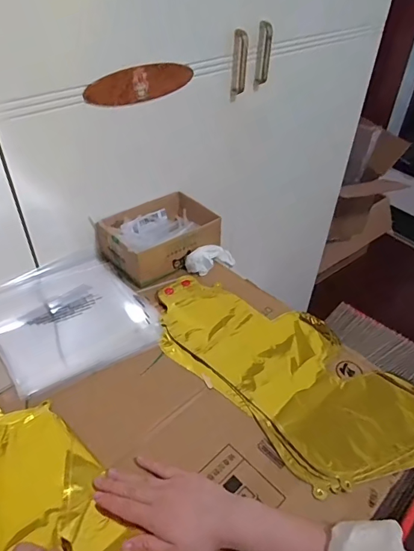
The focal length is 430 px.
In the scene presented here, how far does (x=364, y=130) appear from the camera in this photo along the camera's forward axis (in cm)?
157.6

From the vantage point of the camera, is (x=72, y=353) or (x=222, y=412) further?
(x=72, y=353)

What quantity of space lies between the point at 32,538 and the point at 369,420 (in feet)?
1.355

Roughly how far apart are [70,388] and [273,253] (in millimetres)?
1150

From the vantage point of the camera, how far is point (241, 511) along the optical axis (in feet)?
1.349

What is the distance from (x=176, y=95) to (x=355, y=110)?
575mm

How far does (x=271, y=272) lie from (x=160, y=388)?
1.119m

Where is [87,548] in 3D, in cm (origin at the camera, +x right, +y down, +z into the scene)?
(-12.0, 27.5, 41.8)

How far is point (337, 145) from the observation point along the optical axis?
131.7 cm

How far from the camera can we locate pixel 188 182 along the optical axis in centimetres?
158.1

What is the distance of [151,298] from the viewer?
2.258 ft

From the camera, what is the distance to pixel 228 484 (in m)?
0.479

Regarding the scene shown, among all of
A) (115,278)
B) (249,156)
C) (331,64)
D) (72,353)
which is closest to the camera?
(72,353)

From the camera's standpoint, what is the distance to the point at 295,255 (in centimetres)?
159.1

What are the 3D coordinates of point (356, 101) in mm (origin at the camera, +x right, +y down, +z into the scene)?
(419, -485, 1203)

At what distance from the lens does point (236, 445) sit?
51.4 centimetres

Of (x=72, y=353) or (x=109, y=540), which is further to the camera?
(x=72, y=353)

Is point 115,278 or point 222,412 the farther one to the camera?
point 115,278

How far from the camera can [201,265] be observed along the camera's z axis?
73.7 centimetres

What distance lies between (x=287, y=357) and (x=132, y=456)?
0.248 metres

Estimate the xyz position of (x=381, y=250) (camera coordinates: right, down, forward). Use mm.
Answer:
(855, -122, 2067)

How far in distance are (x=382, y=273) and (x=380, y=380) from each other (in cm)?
160.9

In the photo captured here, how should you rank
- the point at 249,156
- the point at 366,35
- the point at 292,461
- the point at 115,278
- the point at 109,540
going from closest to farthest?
1. the point at 109,540
2. the point at 292,461
3. the point at 115,278
4. the point at 366,35
5. the point at 249,156
